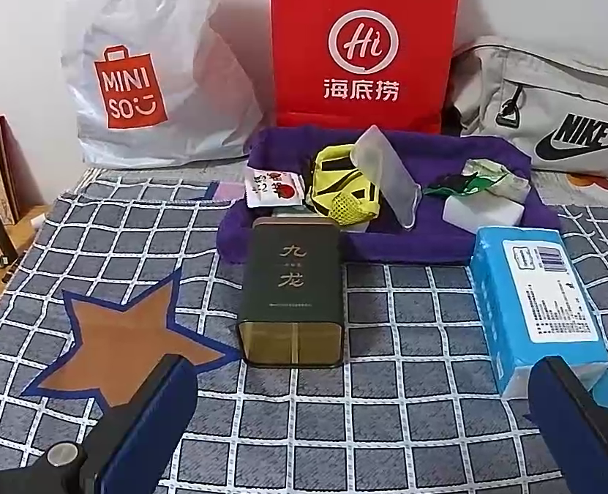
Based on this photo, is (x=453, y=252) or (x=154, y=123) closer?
(x=453, y=252)

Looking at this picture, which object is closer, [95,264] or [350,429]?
[350,429]

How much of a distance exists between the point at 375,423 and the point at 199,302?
19.1 centimetres

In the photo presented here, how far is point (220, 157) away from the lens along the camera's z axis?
577 mm

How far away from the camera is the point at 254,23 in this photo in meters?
0.61

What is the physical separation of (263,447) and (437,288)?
0.22 meters

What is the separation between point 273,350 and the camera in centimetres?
35.1

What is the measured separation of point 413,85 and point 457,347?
34.4cm

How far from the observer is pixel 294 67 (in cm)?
54.6

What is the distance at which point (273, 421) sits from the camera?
32.7 centimetres

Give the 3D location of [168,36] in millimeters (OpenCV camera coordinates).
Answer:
(-154, -226, 439)

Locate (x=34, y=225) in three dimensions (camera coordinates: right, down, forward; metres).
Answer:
(-0.516, -0.038, 0.746)

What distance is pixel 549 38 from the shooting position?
23.14 inches

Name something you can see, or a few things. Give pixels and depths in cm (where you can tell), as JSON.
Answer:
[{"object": "blue tissue pack", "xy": [541, 306], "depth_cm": 33.0}, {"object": "grey Nike bag", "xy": [567, 116], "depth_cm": 52.3}, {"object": "clear plastic bag", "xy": [388, 175]}, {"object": "red paper bag", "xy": [367, 36], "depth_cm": 50.6}, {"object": "small snack packet", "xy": [274, 189], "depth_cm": 48.5}, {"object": "green wrapper", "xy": [473, 179], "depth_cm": 45.8}]

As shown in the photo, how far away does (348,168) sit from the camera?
480mm

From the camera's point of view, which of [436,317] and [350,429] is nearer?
[350,429]

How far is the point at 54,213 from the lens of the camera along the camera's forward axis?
502 mm

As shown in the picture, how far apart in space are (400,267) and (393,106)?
0.786 ft
